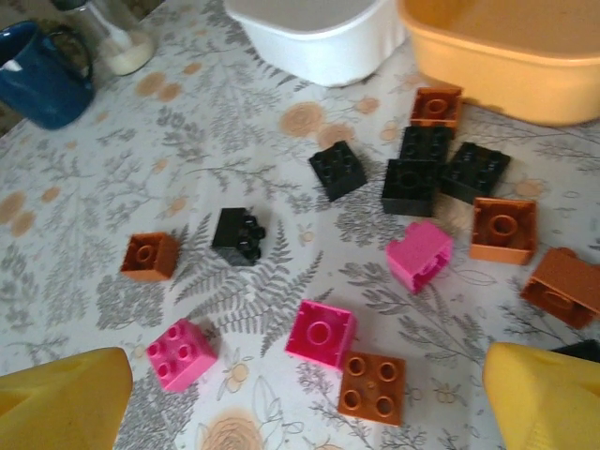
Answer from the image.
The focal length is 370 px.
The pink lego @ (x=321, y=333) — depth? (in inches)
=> 8.1 in
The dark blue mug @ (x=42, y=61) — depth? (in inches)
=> 15.1 in
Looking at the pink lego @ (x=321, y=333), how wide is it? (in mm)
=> 34 mm
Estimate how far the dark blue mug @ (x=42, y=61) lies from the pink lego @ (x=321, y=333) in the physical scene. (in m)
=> 0.409 m
